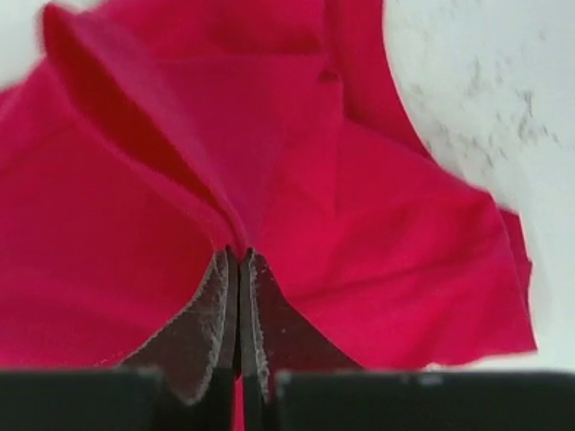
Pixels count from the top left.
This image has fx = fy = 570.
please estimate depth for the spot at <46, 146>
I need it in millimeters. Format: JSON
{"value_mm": 259}
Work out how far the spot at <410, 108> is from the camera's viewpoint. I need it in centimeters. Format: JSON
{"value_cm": 28.9}
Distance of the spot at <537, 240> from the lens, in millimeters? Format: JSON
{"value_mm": 299}
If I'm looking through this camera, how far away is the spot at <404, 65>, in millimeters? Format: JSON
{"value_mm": 287}
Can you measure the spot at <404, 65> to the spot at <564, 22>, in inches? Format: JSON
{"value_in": 3.2}
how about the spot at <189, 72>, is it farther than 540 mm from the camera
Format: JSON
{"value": false}
